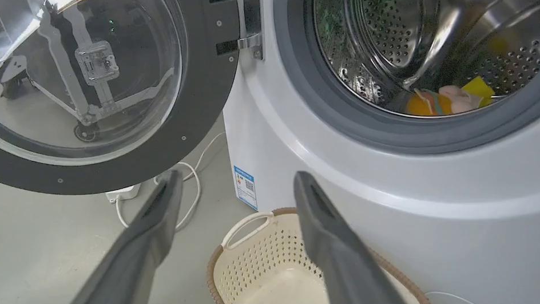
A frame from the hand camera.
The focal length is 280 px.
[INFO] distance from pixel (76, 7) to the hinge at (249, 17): 9 inches.
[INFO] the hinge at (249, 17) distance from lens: 17 inches.
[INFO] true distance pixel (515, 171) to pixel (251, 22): 15 inches.
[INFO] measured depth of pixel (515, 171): 12 inches.
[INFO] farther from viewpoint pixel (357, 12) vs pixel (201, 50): Pixel (357, 12).
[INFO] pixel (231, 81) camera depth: 18 inches.
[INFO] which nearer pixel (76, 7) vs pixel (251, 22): Pixel (76, 7).
